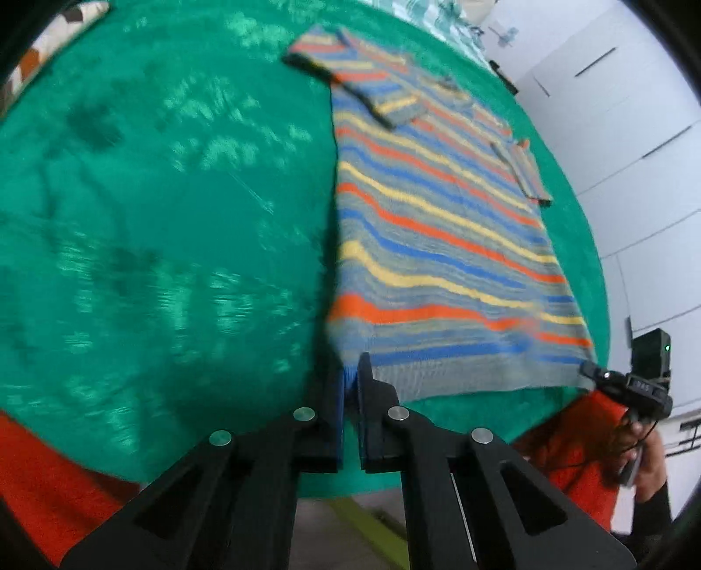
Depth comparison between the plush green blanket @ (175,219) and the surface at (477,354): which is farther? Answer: The surface at (477,354).
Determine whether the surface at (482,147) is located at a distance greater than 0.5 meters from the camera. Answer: No.
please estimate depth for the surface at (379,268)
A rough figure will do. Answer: 0.16 meters.
